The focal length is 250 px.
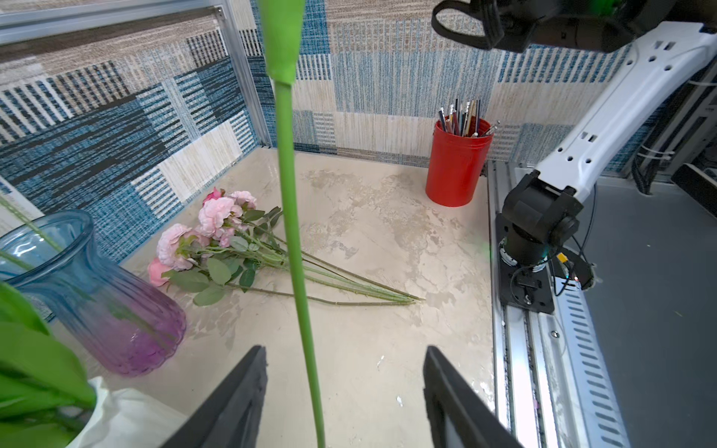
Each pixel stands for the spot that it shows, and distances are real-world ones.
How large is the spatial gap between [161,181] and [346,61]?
549 millimetres

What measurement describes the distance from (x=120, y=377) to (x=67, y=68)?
0.507 m

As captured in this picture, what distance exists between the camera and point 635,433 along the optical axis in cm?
28.0

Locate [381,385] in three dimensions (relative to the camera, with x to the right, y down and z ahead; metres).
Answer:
(0.046, 0.210, 0.333)

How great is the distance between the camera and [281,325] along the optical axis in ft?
1.329

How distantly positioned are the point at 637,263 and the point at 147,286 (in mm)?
781

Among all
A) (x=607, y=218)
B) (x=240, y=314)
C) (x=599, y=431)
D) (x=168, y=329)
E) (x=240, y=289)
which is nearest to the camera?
(x=599, y=431)

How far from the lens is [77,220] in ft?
0.935

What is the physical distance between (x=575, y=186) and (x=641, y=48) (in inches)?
6.30

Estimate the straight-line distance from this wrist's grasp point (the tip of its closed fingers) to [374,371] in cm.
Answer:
29.4

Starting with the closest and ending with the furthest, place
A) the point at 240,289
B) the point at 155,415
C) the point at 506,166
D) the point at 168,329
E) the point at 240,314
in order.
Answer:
the point at 155,415
the point at 168,329
the point at 240,314
the point at 240,289
the point at 506,166

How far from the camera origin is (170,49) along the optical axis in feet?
1.959

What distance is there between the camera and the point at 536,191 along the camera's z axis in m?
0.358

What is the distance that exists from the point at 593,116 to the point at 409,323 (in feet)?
1.170

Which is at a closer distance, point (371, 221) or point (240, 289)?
point (240, 289)

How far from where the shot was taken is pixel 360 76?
0.661 metres

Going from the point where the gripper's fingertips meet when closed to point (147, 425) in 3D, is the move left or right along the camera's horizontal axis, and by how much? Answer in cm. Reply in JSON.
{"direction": "left", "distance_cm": 16.8}

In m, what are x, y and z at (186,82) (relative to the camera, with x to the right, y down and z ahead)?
(-0.412, -0.325, 0.645)

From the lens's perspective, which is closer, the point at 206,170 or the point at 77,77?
the point at 77,77

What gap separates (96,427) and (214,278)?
0.289m

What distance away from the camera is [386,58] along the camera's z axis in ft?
1.999

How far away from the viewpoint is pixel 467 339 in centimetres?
36.5

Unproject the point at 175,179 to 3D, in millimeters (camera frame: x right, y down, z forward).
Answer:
(-449, -93, 659)

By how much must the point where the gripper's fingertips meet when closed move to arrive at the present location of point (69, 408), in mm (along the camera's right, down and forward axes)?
(-190, 73, 76)

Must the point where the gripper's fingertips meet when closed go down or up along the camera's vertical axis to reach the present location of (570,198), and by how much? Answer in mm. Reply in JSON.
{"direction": "up", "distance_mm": 74}

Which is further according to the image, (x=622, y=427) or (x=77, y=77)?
(x=77, y=77)

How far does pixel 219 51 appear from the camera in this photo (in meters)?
0.715
